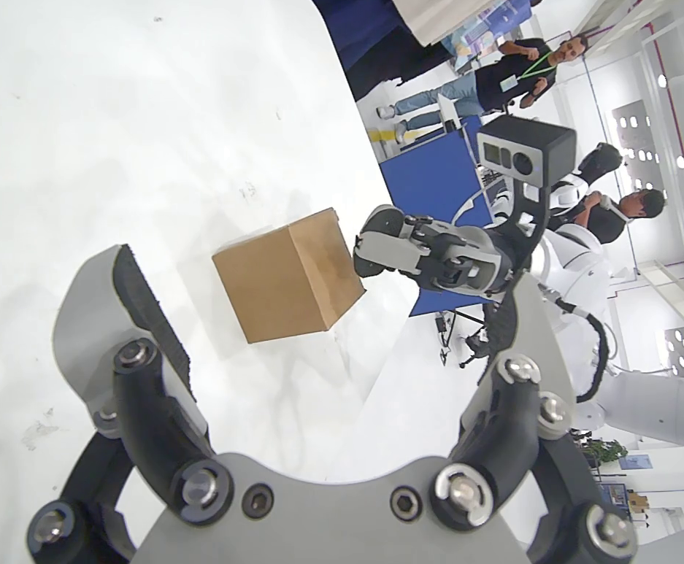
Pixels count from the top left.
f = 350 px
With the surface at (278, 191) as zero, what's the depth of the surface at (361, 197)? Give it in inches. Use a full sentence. From the camera, the surface at (361, 197) is more distant than the surface at (278, 191) by 7.6 in.
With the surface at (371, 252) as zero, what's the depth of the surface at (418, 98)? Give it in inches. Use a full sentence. From the camera, the surface at (418, 98) is more distant than the surface at (371, 252) by 108.9 in.
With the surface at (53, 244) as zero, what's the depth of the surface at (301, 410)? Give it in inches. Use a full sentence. From the camera, the surface at (301, 410) is more distant than the surface at (53, 244) by 6.0 in.
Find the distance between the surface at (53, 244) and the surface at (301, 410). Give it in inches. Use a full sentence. The actual distance between the surface at (53, 244) and the surface at (301, 410) is close to 9.5 in.
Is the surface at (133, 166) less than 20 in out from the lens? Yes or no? yes
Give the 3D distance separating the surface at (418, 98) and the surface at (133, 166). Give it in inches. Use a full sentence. The surface at (418, 98) and the surface at (133, 166) are 130.5 in apart.
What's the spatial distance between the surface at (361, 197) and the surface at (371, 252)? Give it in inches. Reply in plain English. Straight-line distance, the surface at (361, 197) to the surface at (371, 252): 12.9 in.
